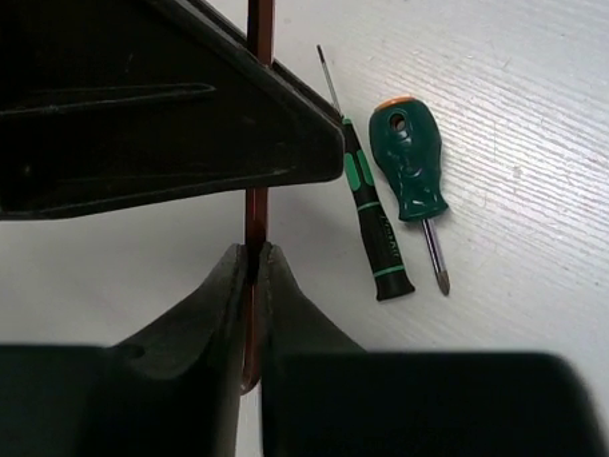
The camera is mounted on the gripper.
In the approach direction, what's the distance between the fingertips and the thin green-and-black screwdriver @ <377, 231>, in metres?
Approximately 0.074 m
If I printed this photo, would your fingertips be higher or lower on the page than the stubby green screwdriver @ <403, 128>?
Lower
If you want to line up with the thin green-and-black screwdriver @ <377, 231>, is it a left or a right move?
Right
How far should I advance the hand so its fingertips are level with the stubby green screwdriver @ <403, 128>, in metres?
Approximately 0.104 m
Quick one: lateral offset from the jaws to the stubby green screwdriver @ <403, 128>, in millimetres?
Right: 66 mm
